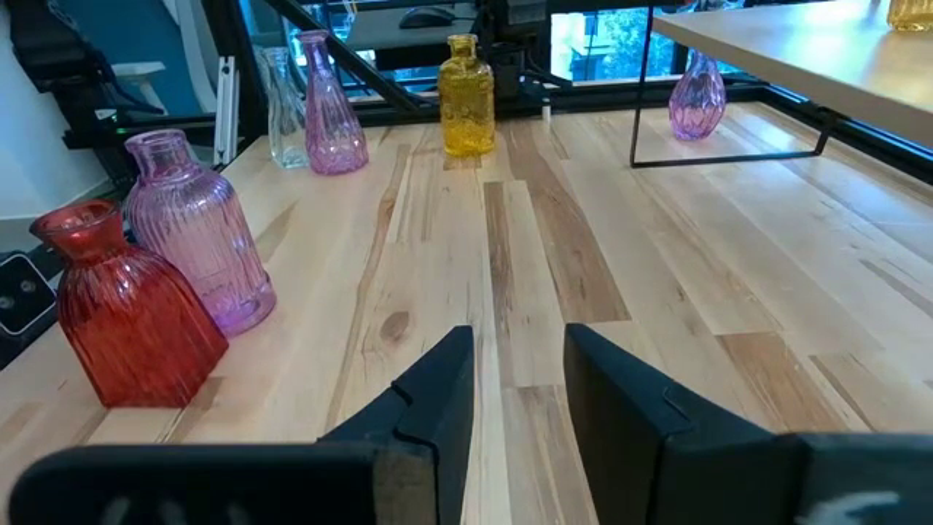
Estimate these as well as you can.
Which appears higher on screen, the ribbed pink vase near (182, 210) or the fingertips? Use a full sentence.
The ribbed pink vase near (182, 210) is higher in the picture.
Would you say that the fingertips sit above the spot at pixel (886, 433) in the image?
Yes.
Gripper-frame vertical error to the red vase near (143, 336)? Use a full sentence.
The TCP, moving up or down in the gripper frame to center on the red vase near (143, 336), needs to go 6.7 cm down.
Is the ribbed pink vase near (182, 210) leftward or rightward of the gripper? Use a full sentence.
To bring the tool in line with the ribbed pink vase near (182, 210), nudge it left.
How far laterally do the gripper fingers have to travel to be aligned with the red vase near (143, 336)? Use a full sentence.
Compared with the fingertips, the red vase near (143, 336) sits off to the side by 18.7 cm to the left.
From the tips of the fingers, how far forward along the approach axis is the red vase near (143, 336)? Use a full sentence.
The forward distance from the fingertips along the tool axis to the red vase near (143, 336) is 12.3 cm.
